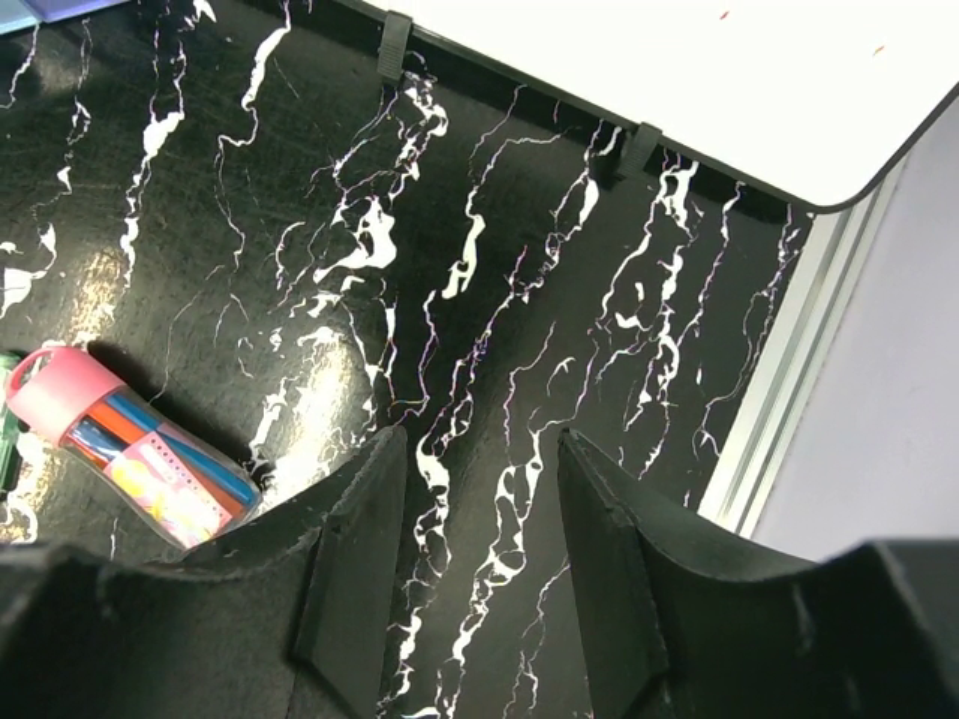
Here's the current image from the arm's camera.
- How far would my fingertips travel in a straight line to get to the pink cap at pixel 71,382?
- 24.3 cm.
- how far is the hand from the pink marker pack at pixel 191,493 at the finger tips
- 20.8 cm.
- Relative to where the hand is now, is the whiteboard at pixel 794,93 left or right?
- Right.
- How far ahead of your fingertips is the whiteboard at pixel 794,93, counting only the way the gripper faces?
- 23.0 cm.
